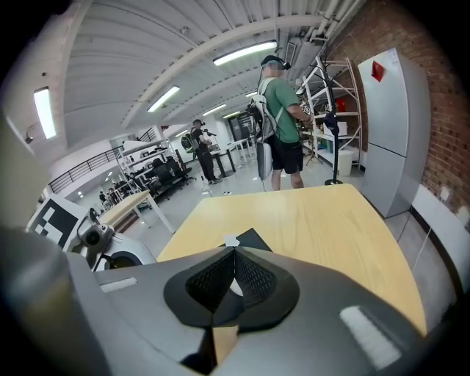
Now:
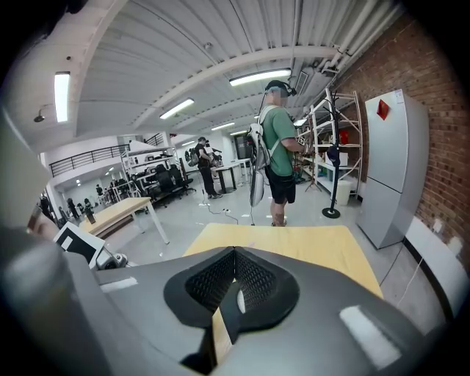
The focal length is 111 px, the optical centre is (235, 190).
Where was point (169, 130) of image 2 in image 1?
[159, 123]
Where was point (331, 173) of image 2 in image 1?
[331, 144]
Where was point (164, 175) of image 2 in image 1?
[162, 169]
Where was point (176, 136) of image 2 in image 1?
[168, 129]
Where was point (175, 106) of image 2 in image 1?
[162, 97]
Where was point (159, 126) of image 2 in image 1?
[149, 121]
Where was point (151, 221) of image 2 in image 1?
[155, 214]
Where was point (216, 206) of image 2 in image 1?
[217, 191]
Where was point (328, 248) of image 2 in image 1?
[334, 207]
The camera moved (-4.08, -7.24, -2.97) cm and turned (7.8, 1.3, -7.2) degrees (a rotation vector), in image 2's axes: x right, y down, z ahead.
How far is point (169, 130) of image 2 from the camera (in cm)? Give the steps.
In image 1: (159, 123)
Lens distortion: too large to triangulate
Estimated depth ~ 387.6 cm
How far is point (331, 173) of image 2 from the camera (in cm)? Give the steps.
In image 1: (331, 144)
Lens distortion: too large to triangulate
Estimated depth ~ 207.7 cm
